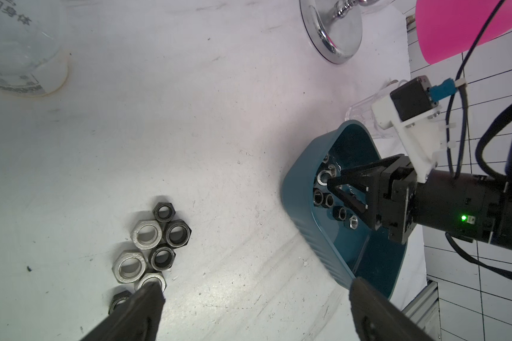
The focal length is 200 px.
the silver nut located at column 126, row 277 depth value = 17 centimetres
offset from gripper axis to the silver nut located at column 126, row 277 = 11 centimetres left and 6 centimetres down
